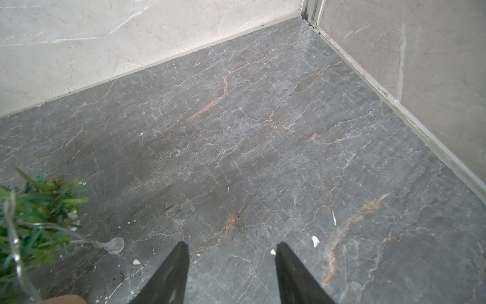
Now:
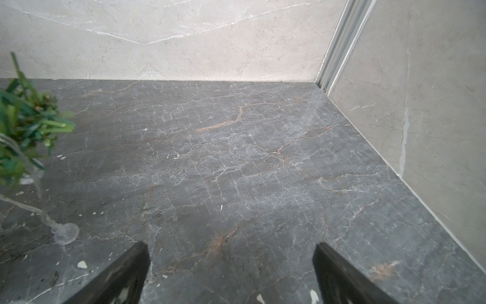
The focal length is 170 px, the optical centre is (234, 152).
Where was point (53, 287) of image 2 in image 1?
[123, 282]
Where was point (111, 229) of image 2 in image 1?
[147, 231]
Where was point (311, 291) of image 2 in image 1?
[313, 237]
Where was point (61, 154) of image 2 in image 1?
[81, 181]
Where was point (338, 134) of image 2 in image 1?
[330, 78]
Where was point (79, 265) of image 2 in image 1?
[134, 263]
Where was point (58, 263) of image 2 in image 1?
[119, 265]
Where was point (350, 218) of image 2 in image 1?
[344, 167]
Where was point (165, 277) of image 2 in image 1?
[198, 255]
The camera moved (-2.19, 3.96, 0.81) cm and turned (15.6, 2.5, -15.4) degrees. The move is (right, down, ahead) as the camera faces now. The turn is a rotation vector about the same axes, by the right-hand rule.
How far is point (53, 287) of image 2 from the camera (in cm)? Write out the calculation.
Match in image 1: (123, 282)
Lens distortion: small, but non-square pixels can throw off triangulation
Depth by eye: about 14.0 cm
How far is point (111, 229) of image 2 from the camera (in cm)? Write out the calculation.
Match in image 1: (147, 231)
Lens distortion: small, but non-square pixels can throw off triangulation
Depth by eye: about 17.3 cm
